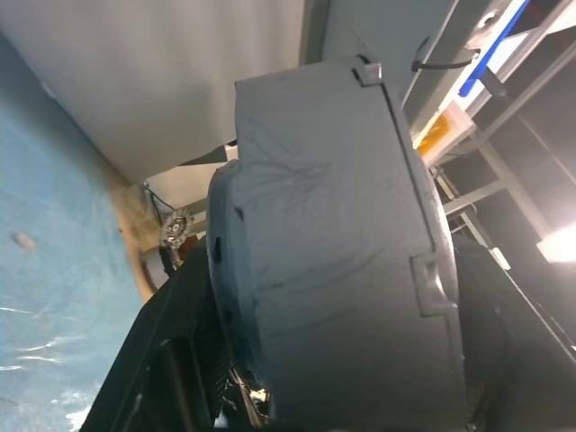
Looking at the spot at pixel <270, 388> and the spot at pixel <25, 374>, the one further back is the spot at pixel <25, 374>.
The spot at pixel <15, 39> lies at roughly 20.1 inches from the camera.
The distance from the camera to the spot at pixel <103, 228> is 21.8 inches.
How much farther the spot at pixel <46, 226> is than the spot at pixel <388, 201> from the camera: 12.3 inches.
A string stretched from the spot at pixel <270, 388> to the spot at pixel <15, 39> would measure 26.2 inches.
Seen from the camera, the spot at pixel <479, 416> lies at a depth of 2.5 inches.
